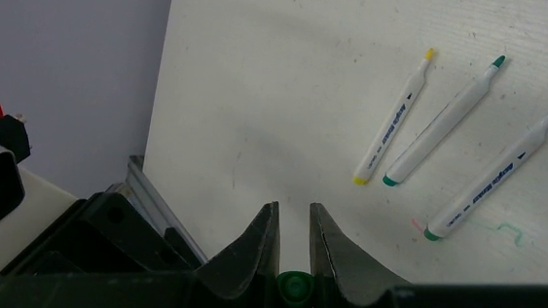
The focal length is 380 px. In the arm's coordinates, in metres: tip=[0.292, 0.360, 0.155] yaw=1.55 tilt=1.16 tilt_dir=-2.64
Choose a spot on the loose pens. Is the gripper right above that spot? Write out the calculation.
Loose pens: at (445, 120)
Spot straight below the gripper: (463, 184)
Offset right in the picture ~ -0.007 m
Offset up in the picture ~ 0.041 m
Picture right, in the arm's axes = (cos(yaw), sin(yaw)) = (cos(1.55), sin(1.55)) = (0.021, 1.000)
Picture up, in the arm's axes = (-sin(yaw), cos(yaw)) = (-1.000, 0.021)
Move = offset right * picture right + offset up * picture up = -0.007 * (0.021, 1.000) + 0.041 * (-1.000, 0.021) = (-0.041, -0.006) m
Goal = tip + move = (0.292, 0.360) + (-0.041, -0.006) = (0.251, 0.354) m
Distance to move = sqrt((-0.041)**2 + (-0.006)**2) = 0.041 m
Lined up (within 0.02 m)? 0.041 >= 0.02, so no
